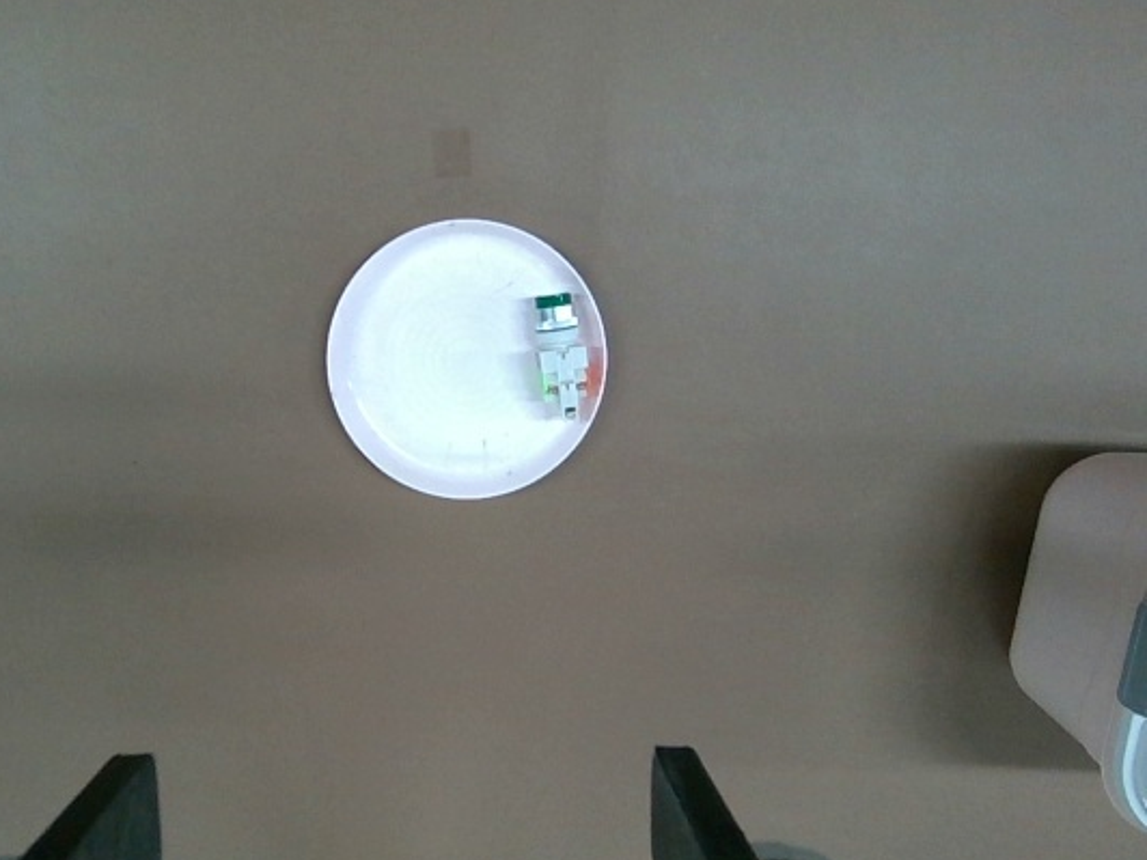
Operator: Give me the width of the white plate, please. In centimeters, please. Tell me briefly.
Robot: Probably around 18.4 cm.
